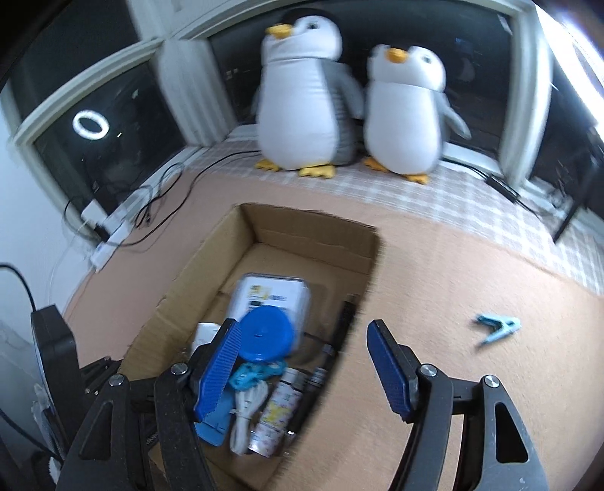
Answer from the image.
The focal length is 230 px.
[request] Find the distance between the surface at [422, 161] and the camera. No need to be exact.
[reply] approximately 28 centimetres
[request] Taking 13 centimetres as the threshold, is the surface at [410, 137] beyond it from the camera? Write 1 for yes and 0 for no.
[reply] 1
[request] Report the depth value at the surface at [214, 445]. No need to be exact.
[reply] approximately 15 centimetres
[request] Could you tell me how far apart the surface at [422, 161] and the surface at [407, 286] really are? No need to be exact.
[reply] approximately 19 centimetres
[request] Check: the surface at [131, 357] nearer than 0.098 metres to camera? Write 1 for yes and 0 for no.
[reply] 0
